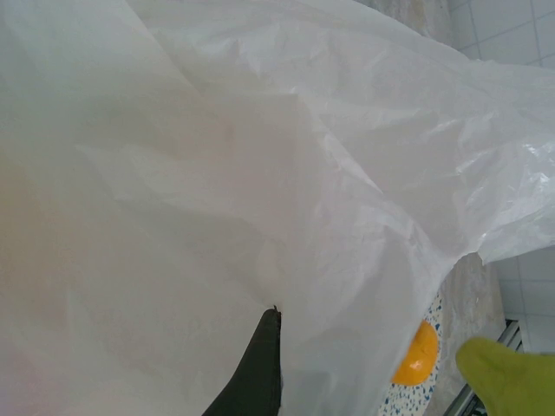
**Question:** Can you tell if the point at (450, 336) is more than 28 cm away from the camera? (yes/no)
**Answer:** yes

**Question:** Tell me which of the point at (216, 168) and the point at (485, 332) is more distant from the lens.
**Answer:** the point at (485, 332)

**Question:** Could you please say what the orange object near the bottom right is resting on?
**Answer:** A white, speckled surface

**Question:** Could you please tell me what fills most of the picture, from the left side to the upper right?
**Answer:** It is a white, translucent plastic bag.

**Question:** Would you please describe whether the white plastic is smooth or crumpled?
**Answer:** Crumpled

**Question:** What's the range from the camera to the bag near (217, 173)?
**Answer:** around 24.5 cm

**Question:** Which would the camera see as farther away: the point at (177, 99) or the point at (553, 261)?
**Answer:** the point at (553, 261)

